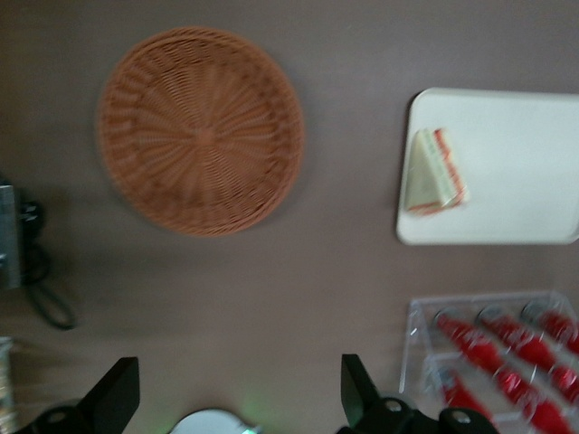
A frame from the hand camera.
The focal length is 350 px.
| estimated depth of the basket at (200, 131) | 54.1 cm |
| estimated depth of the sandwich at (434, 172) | 55.8 cm |
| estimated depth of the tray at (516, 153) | 61.8 cm |
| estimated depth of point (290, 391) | 70.5 cm |
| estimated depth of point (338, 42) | 54.0 cm |
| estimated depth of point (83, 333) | 62.4 cm |
